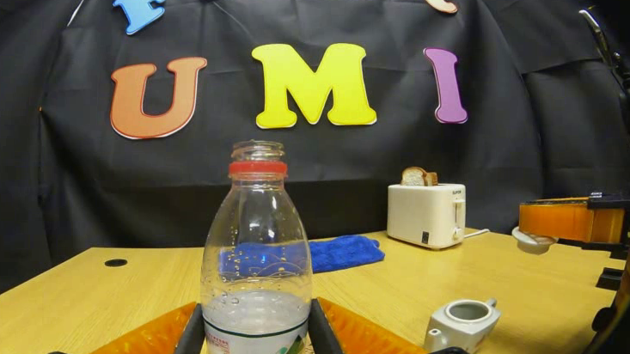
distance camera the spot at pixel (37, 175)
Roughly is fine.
44 cm
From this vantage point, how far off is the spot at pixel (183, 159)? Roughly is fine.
61 cm
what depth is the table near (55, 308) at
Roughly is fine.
19 cm
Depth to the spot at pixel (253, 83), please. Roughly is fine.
68 cm
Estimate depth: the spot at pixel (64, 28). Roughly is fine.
48 cm
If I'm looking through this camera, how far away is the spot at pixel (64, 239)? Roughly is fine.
49 cm
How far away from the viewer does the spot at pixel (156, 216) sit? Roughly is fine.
59 cm
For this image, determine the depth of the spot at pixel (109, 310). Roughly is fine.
23 cm
